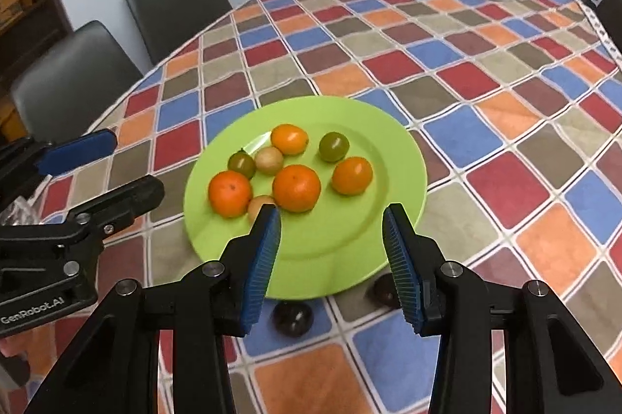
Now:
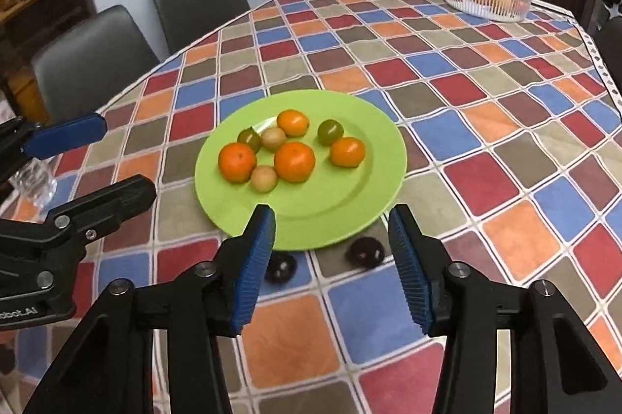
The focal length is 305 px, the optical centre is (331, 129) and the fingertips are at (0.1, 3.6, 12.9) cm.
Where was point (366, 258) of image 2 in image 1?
[393, 299]
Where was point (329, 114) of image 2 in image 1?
[329, 124]
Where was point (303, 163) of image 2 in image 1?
[306, 191]
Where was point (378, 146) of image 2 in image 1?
[390, 157]
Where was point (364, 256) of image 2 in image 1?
[391, 297]
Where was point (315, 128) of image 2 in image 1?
[316, 144]
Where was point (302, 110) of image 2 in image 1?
[298, 124]
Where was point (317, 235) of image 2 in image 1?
[333, 276]
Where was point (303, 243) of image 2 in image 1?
[318, 287]
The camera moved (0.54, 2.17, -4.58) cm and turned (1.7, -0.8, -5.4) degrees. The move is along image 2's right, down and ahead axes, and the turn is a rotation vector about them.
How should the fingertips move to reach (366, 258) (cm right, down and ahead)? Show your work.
Match in image 1: (393, 299)
Lens distortion: too large to triangulate
Estimated depth ≈ 21.6 cm
Right of the camera ≈ 2.7 cm
Down from the camera ≈ 9.8 cm
Offset = (right, down, depth) - fingertips = (2.7, 9.8, 21.6) - (0.1, 3.6, 12.9) = (2.6, 6.2, 8.7) cm
Between the fingers? no
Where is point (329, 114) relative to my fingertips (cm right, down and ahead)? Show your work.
Match in image 1: (329, 124)
Lens distortion: small
Without the rotation = (329, 124) rotated by (-1.7, 0.8, 5.4) degrees = (333, 133)
Shift in y = 133 - 114 = 19 px
Pixels from centre = 133 - 129 = 4 px
Depth = (focal length * move down - pixels from centre * move ahead) / shift = (305 * 2.17 - 4 * (-4.58)) / 19 = (661.85 - (-18.32)) / 19 = 680.17 / 19 = 35.8 cm
Right of the camera = (x - centre x) * depth / focal length = (329 - 331) * 35.8 / 305 = -0.2 cm
Down from the camera = (y - centre y) * depth / focal length = (114 - 129) * 35.8 / 305 = -1.8 cm
Offset = (right, down, depth) - fingertips = (-0.2, -1.8, 35.8) - (0.1, 3.6, 12.9) = (-0.3, -5.4, 22.9) cm
Between the fingers? no
